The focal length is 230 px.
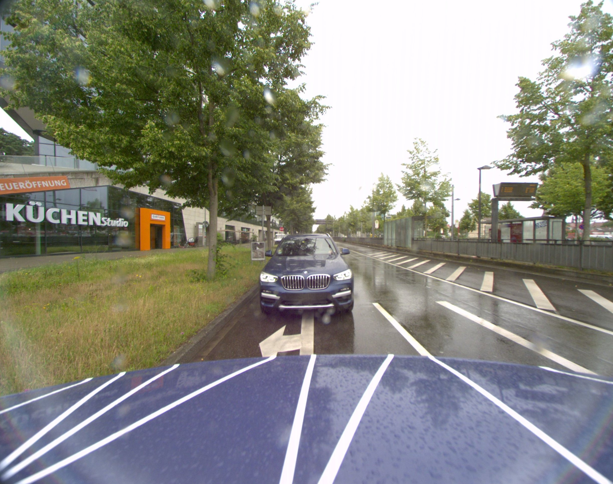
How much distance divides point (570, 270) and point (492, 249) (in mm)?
3212

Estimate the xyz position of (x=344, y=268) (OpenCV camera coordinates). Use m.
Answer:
(0.81, 0.57, 4.88)

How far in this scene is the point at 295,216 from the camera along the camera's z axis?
3443 cm

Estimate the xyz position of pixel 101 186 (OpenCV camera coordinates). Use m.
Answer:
(-15.62, -4.22, 18.00)

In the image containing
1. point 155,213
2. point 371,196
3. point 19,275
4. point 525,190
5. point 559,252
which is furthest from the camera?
point 371,196

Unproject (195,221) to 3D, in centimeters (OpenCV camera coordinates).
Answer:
(-1528, -285, 3209)

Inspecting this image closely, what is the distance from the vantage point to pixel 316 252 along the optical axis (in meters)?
6.32

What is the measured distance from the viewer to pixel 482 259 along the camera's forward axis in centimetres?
1108

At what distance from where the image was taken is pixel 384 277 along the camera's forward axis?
914cm

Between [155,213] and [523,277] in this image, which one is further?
[155,213]

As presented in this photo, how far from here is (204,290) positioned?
6.12 m

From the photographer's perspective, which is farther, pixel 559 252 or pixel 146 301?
pixel 559 252

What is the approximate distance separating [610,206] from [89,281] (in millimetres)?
40696

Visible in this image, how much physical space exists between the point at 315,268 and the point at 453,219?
112ft

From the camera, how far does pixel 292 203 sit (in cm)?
3387

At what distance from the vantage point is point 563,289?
646cm

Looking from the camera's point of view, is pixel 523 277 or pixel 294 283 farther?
pixel 523 277

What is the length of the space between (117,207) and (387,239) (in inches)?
1563

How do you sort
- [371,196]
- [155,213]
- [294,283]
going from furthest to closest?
[371,196], [155,213], [294,283]

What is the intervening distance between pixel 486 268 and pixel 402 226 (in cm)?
1109

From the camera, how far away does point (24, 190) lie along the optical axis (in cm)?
1359

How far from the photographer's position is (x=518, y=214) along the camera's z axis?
34557 mm

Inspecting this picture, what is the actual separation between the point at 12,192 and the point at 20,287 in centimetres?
1208
